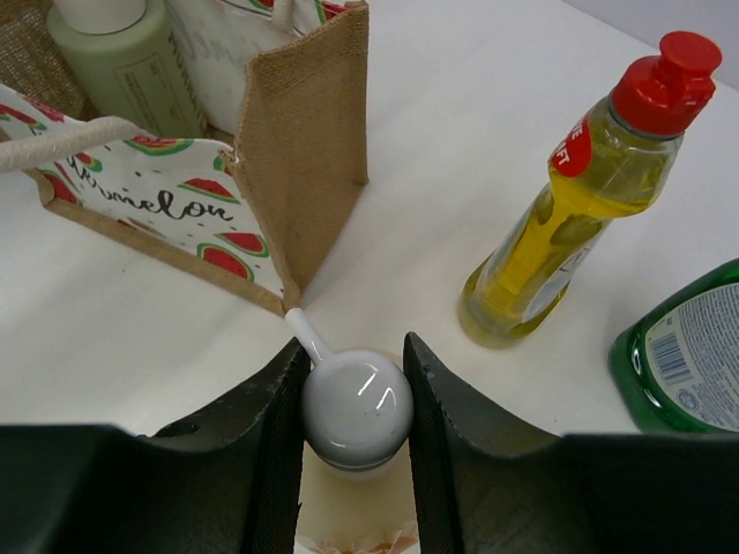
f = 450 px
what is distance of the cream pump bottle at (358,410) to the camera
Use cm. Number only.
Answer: 11.3
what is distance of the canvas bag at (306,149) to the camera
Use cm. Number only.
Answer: 26.8
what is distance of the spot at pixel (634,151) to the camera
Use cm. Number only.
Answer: 17.2
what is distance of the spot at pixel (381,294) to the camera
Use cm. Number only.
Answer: 33.2
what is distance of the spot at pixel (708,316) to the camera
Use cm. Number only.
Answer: 23.1
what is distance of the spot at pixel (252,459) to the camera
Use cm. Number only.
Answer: 6.7
